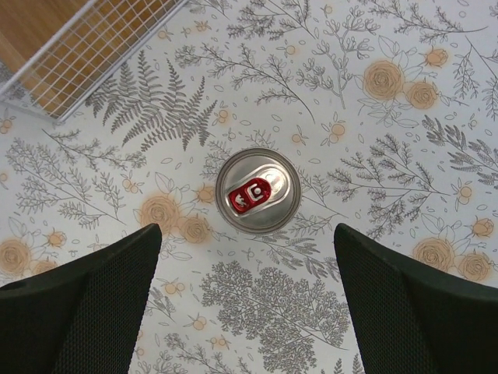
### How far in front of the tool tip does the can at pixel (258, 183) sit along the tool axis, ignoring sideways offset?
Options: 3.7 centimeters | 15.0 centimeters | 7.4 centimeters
3.7 centimeters

